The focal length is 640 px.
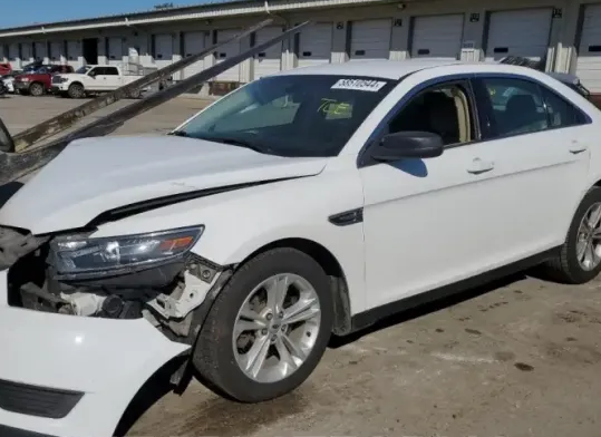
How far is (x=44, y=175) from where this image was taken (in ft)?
10.9

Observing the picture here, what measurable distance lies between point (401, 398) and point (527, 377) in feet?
2.62

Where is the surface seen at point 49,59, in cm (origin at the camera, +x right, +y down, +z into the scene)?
(-2126, -1346, 5382)

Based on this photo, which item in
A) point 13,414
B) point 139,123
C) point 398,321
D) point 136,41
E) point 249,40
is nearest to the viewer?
point 13,414

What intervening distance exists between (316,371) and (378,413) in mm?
508

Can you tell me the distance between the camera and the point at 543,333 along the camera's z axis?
4233mm

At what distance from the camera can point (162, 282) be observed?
2.66m

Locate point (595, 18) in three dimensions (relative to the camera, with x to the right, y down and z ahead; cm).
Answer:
(910, -617, 2009)

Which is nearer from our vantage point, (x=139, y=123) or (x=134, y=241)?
(x=134, y=241)

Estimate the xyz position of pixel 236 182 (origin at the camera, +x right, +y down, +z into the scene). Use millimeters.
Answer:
(-304, -173, 3048)

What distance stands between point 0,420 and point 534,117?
12.6 feet

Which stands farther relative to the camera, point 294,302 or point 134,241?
point 294,302

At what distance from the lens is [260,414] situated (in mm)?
3127

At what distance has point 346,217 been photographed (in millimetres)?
3288

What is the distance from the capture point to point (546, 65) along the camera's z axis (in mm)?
21062

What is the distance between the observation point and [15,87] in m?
35.1

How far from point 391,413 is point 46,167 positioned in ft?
7.47

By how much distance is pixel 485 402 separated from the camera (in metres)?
3.32

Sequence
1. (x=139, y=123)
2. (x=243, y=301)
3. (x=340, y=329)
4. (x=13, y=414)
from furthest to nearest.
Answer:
1. (x=139, y=123)
2. (x=340, y=329)
3. (x=243, y=301)
4. (x=13, y=414)

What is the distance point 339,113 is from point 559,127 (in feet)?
6.23

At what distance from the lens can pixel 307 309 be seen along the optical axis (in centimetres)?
326

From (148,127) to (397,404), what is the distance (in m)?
16.1

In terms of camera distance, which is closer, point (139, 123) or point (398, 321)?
point (398, 321)
